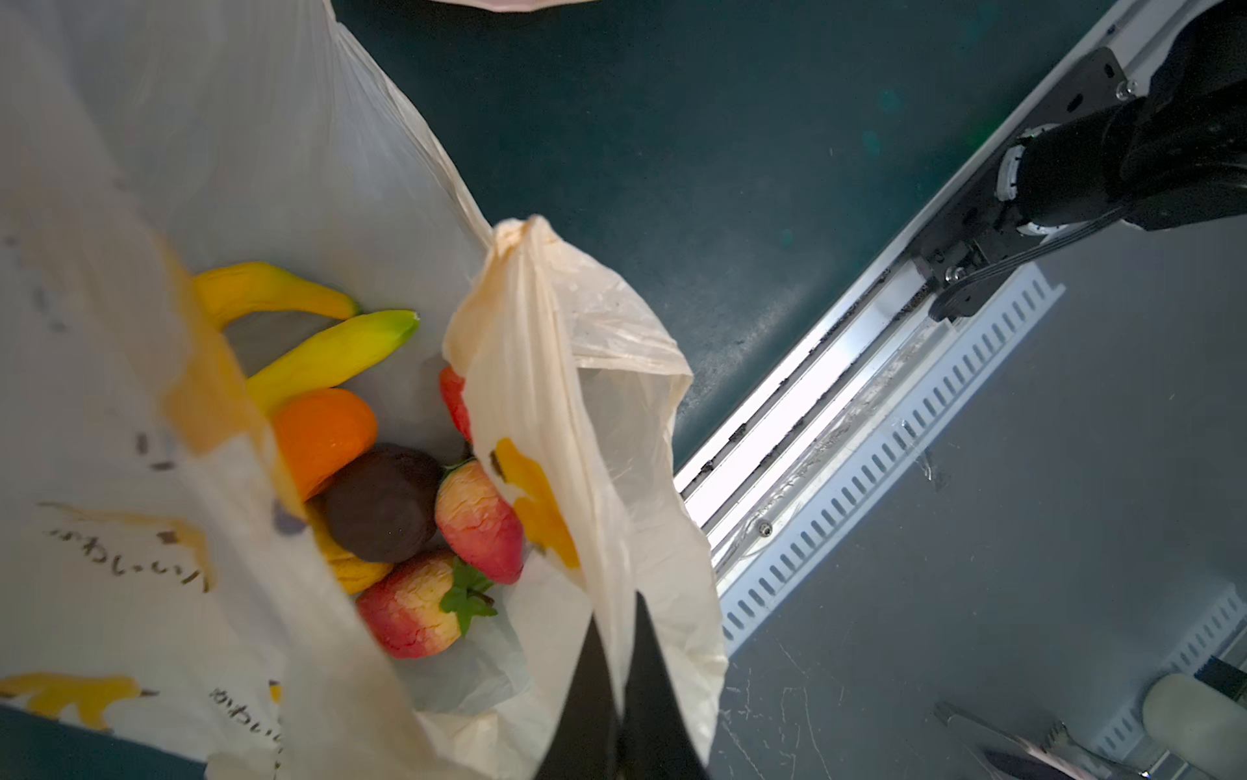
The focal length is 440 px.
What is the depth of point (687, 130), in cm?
27.7
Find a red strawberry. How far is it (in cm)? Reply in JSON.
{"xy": [478, 521], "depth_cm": 22.4}
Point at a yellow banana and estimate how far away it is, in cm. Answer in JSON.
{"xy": [344, 350], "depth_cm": 23.6}
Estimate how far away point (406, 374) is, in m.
0.27
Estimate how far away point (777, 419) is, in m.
0.31
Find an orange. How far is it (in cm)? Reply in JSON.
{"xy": [327, 424], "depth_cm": 22.7}
